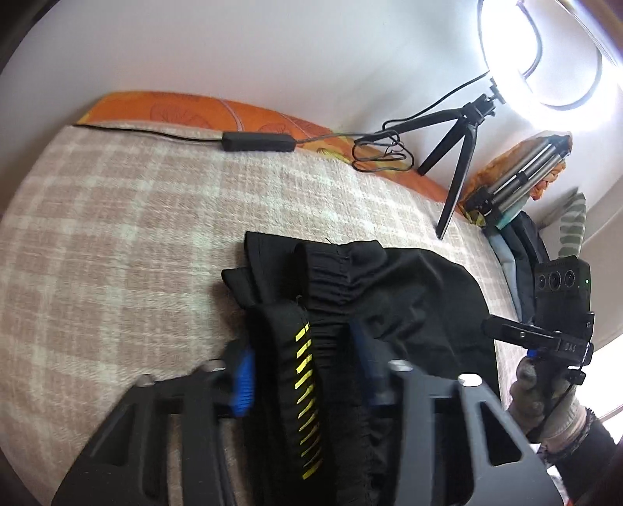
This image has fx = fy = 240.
Measured from the camera, pixel (456, 129) sits behind the folded black fabric pants @ (393, 311) by 10 cm.
Looking through the camera, the black tripod @ (463, 158) is about 24 cm away.
Pixel (464, 80) appears at a camera distance of 22 cm.
distance from pixel (214, 265) to the black tripod @ (463, 158) is roughly 31 cm
In this image, the depth of pixel (397, 200) is roughly 27 cm.
The distance between the lens and pixel (211, 291) is 12 cm.
